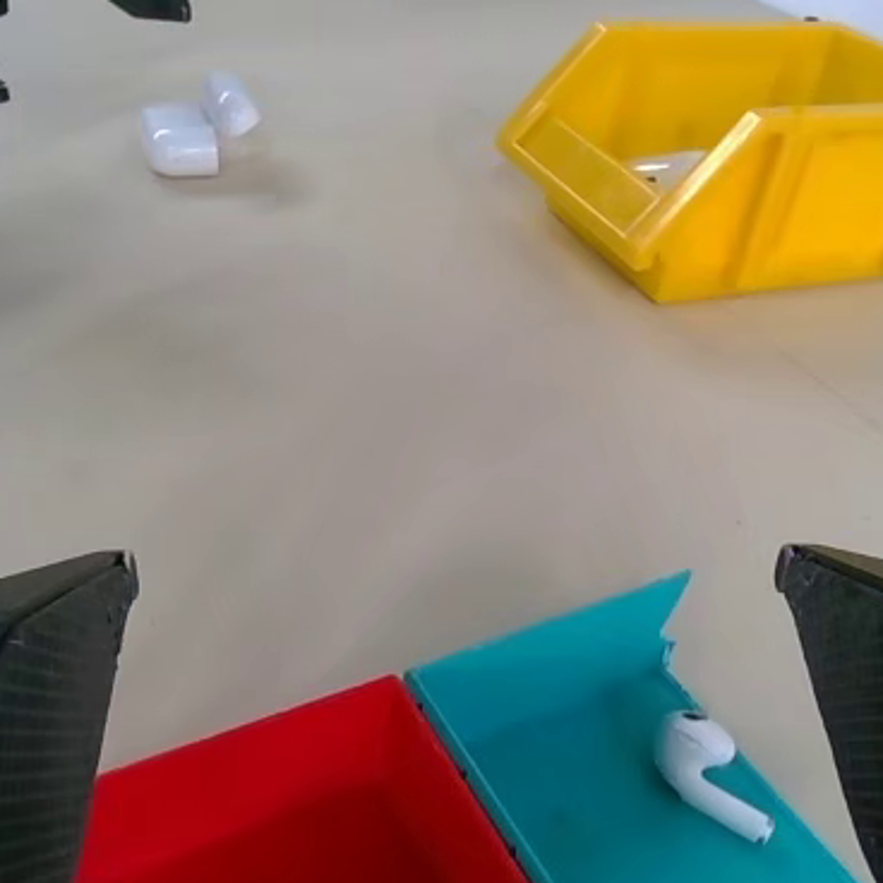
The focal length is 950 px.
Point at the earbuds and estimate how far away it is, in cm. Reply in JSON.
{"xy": [697, 759], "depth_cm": 20.6}
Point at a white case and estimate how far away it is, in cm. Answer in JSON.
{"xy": [195, 128], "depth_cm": 43.0}
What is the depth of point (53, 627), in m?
0.08
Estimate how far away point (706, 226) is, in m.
0.36
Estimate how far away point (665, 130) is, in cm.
43.9
